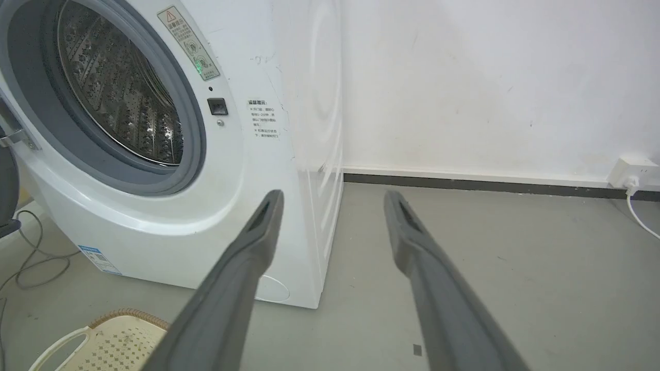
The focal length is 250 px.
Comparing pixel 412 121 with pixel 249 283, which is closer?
pixel 249 283

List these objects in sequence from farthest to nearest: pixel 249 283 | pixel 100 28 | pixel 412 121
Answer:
pixel 412 121 → pixel 100 28 → pixel 249 283

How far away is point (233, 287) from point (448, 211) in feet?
2.839

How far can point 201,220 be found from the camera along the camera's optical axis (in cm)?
46.7

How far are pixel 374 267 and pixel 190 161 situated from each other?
20.00 inches

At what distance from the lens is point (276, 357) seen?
0.511 metres

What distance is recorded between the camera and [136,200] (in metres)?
0.481

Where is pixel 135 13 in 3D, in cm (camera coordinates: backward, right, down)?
(-27.5, -21.6, -19.2)

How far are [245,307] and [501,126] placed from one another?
901 millimetres

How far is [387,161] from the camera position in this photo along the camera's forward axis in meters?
0.887

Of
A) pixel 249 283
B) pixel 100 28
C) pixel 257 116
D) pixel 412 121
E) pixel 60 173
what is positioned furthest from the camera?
pixel 412 121

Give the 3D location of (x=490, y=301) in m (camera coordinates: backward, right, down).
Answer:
(-0.571, 0.372, 0.269)

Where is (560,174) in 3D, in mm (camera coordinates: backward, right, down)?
(-813, 769, -32)

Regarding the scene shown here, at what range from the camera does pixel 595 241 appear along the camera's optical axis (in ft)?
2.268

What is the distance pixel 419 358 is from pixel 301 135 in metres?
0.479

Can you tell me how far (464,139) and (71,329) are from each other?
1173 millimetres

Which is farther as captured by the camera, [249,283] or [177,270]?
[177,270]

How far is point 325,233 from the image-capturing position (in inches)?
23.09

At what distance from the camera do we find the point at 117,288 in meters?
0.661

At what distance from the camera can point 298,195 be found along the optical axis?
366mm

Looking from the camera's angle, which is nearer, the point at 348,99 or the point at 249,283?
the point at 249,283

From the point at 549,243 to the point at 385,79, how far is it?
0.660 m

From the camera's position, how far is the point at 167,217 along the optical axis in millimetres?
491
